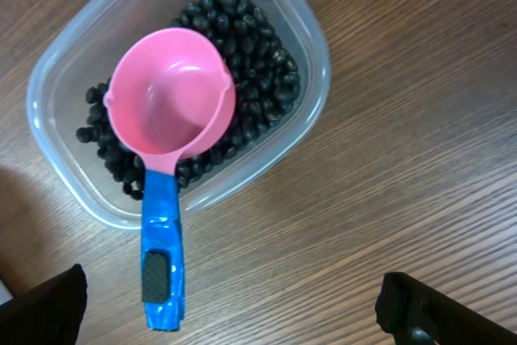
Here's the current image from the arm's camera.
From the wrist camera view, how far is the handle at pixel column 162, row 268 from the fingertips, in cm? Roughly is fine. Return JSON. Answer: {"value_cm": 8}
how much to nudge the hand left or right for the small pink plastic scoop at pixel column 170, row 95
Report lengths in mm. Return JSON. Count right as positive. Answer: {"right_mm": -43}
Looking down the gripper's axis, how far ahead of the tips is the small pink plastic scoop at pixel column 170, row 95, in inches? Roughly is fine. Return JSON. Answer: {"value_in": 5}
